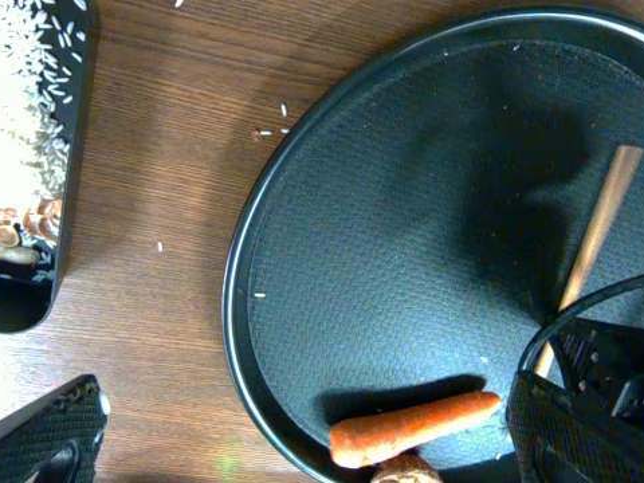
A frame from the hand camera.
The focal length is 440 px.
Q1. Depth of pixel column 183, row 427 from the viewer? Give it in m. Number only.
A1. 0.314

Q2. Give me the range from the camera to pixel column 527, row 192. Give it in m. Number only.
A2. 0.288

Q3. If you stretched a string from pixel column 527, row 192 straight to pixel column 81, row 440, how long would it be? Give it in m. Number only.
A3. 0.283

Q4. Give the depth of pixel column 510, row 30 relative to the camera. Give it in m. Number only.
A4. 0.243

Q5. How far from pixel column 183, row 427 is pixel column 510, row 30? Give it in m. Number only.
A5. 0.334

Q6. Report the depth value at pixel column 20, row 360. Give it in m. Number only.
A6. 0.277

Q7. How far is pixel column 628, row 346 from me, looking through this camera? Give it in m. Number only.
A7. 0.253

